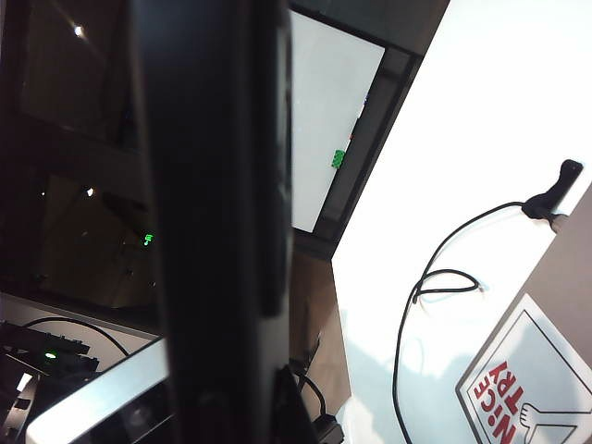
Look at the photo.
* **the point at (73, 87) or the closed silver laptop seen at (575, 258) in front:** closed silver laptop seen at (575, 258)
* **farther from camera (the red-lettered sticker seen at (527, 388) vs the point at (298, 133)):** point at (298, 133)
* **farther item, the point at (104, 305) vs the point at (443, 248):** point at (104, 305)
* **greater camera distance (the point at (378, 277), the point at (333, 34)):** point at (333, 34)
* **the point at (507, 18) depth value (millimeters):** 474
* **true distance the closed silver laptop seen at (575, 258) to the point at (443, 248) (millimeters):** 195
